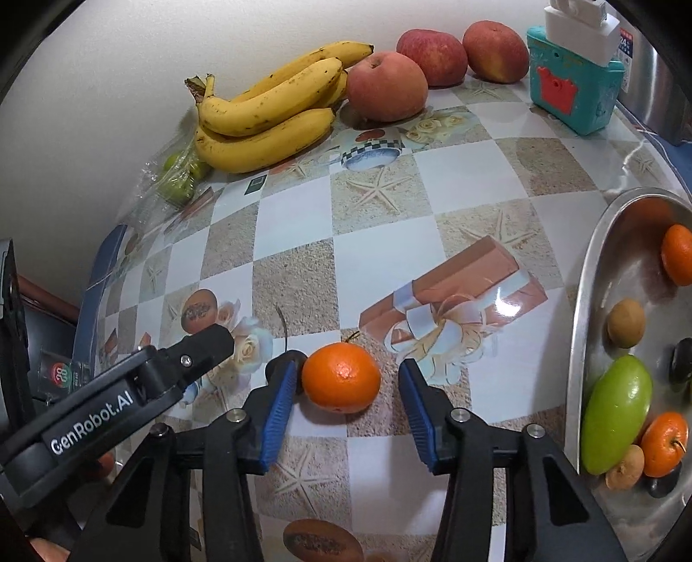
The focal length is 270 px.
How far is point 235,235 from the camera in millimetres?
214

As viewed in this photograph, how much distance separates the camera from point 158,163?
32.8 cm

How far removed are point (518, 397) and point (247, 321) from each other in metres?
0.177

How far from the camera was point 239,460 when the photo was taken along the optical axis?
61mm

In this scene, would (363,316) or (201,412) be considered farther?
(201,412)

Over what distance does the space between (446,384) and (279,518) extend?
0.136 meters

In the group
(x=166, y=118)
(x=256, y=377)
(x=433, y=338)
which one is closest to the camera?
(x=433, y=338)

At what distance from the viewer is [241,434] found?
69mm

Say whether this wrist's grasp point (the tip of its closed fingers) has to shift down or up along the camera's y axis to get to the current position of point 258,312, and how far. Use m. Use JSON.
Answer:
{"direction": "up", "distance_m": 0.026}

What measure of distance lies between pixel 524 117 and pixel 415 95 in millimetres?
100

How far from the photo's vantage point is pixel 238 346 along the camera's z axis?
177mm

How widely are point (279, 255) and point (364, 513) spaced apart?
177mm

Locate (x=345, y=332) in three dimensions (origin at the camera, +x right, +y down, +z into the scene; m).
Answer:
(0.000, 0.020, 0.151)

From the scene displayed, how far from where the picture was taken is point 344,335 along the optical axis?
150mm

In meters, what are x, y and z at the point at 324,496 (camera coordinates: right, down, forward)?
(-0.012, 0.114, 0.121)

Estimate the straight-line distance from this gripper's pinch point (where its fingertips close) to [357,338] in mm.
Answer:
23

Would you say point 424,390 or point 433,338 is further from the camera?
point 433,338

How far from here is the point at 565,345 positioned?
0.101 meters

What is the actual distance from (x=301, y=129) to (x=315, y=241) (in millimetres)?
118

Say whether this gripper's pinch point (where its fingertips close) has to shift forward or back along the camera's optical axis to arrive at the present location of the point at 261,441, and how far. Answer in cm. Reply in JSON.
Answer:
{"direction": "back", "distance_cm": 6.1}

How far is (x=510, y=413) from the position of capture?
0.104m

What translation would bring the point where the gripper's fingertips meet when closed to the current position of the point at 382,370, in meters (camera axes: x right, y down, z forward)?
(0.019, 0.002, 0.007)

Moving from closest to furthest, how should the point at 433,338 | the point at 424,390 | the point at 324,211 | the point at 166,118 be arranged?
the point at 424,390
the point at 433,338
the point at 324,211
the point at 166,118

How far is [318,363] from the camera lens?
0.115 metres

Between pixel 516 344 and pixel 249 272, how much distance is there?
0.184 meters

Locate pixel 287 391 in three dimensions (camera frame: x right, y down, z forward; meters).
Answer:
(-0.023, 0.038, 0.102)
